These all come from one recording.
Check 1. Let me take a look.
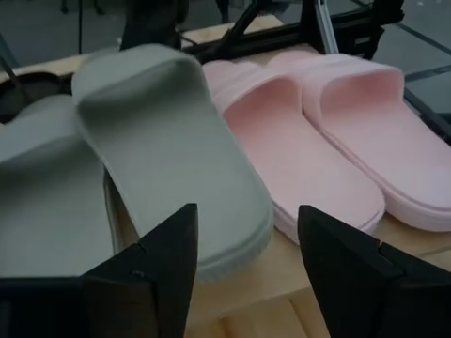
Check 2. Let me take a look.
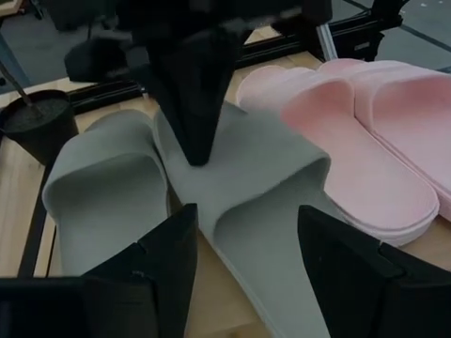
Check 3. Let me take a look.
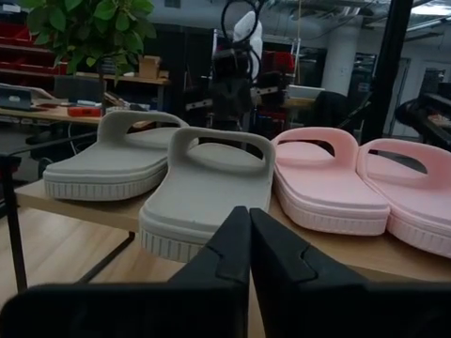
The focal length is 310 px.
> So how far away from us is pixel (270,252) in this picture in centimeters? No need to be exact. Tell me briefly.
7 cm or so.
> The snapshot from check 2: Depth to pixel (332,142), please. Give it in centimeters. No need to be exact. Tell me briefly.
About 28 cm.
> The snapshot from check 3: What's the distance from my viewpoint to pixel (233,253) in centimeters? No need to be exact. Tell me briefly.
Around 7 cm.
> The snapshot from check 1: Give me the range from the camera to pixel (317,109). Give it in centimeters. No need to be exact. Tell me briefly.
Depth: 28 cm.
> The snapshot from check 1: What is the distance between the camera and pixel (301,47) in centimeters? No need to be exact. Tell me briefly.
Maybe 77 cm.
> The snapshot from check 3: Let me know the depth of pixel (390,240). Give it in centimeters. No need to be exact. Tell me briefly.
Depth: 23 cm.
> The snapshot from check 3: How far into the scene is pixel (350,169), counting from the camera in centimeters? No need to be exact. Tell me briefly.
About 33 cm from the camera.
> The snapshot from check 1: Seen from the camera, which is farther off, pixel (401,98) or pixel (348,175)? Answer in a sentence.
Pixel (401,98) is further.
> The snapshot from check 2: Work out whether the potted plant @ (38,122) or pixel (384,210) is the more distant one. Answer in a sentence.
The potted plant @ (38,122) lies farther out.
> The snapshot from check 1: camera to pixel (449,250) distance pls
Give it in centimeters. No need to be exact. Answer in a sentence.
It's 22 cm away.
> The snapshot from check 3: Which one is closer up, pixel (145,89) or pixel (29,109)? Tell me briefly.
Closer: pixel (29,109)
